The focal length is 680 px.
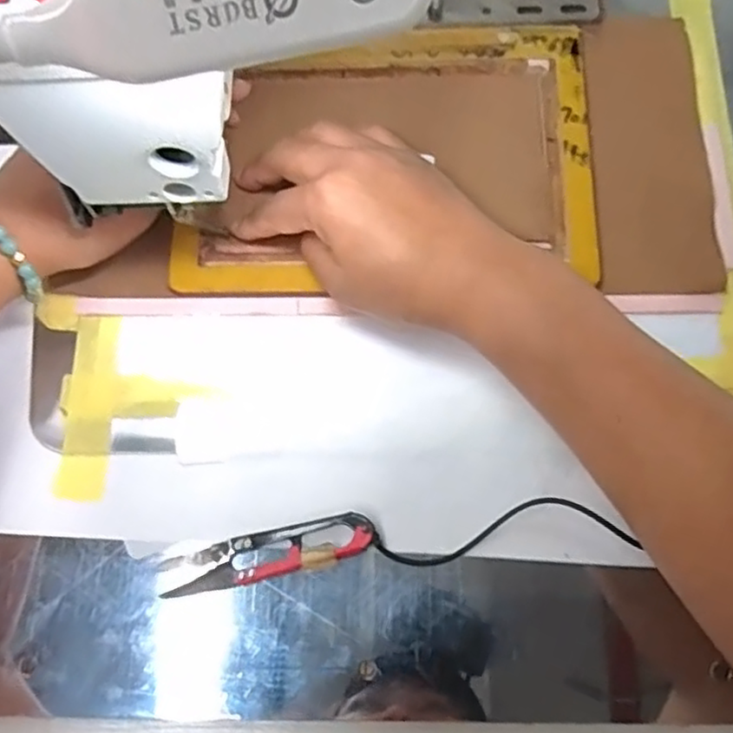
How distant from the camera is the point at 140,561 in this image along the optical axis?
329 mm

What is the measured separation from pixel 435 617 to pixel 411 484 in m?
0.064

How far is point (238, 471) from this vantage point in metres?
0.342

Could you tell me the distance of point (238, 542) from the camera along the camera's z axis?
327mm

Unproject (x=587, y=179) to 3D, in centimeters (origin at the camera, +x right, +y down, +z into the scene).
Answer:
(12.2, -10.2, 38.2)

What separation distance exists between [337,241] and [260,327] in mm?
74

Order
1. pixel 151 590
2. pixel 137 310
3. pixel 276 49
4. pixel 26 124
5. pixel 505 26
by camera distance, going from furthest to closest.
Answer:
pixel 505 26 → pixel 137 310 → pixel 151 590 → pixel 26 124 → pixel 276 49

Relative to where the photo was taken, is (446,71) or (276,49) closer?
(276,49)

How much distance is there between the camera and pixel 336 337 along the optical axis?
1.196ft

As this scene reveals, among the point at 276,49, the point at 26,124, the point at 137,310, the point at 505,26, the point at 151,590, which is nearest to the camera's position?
the point at 276,49

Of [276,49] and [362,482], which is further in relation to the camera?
[362,482]

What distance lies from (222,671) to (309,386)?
0.473 feet

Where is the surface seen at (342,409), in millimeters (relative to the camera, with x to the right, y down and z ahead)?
(-12, 23, 351)

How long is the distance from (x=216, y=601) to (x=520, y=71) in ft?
1.117

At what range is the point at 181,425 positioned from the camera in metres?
0.350

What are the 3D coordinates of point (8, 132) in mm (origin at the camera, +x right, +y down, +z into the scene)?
(-132, -86, 262)

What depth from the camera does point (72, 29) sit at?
0.174m

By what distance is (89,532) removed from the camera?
1.107ft

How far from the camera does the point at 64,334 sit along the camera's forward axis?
37.2 centimetres

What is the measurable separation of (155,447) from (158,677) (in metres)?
0.111

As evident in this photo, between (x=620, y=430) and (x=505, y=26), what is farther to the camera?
(x=505, y=26)

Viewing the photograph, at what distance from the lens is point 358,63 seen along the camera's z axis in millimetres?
421

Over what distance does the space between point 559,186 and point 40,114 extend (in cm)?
25.7
